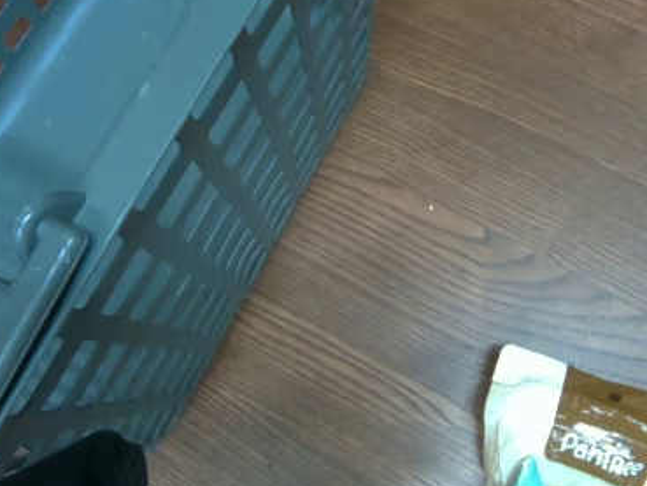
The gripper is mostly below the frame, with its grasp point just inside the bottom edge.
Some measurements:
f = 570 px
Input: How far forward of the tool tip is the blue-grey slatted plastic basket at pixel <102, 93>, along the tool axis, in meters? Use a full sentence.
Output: In the gripper's forward direction, the gap from the tips to the blue-grey slatted plastic basket at pixel <102, 93> measures 0.369 m.
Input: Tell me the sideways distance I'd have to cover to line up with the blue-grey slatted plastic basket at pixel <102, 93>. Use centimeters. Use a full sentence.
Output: The left/right gap between the gripper fingers and the blue-grey slatted plastic basket at pixel <102, 93> measures 23.3 cm left.
